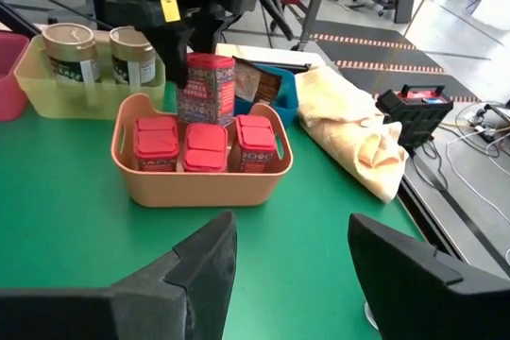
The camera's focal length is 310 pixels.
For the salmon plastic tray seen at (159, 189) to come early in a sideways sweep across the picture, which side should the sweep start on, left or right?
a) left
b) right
a

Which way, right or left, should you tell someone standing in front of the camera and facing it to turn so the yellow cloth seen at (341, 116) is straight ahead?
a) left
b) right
a

